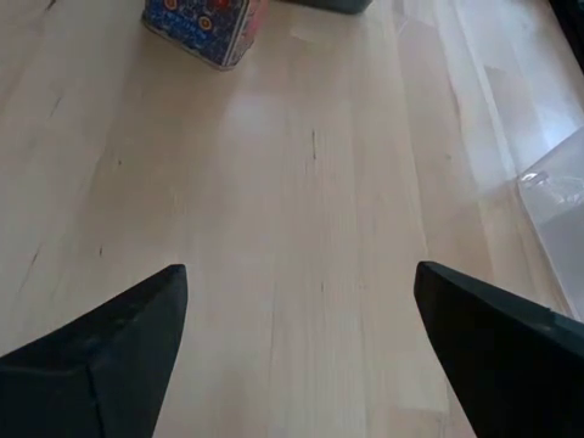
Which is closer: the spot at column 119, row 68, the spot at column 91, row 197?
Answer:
The spot at column 91, row 197
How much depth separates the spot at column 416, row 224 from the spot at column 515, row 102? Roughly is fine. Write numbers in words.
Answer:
Five inches
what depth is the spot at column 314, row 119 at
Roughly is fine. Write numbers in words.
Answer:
Ten inches
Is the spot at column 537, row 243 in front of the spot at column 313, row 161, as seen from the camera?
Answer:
No
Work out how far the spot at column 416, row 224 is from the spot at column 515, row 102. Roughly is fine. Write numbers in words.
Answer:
Eight inches
